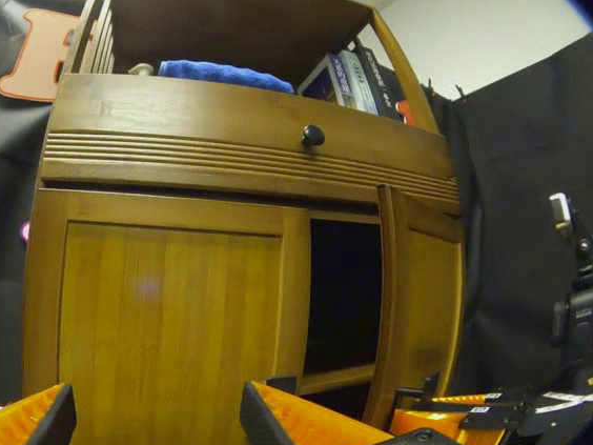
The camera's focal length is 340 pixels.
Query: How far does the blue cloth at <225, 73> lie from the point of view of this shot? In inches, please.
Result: 14.3 inches
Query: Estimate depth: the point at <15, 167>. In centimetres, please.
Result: 44.5 centimetres
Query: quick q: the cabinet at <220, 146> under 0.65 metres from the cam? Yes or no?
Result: yes
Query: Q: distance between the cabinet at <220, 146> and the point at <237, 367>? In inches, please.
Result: 9.2 inches
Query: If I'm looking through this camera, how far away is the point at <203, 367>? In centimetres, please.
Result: 26.3 centimetres
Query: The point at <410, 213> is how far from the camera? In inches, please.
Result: 10.6 inches
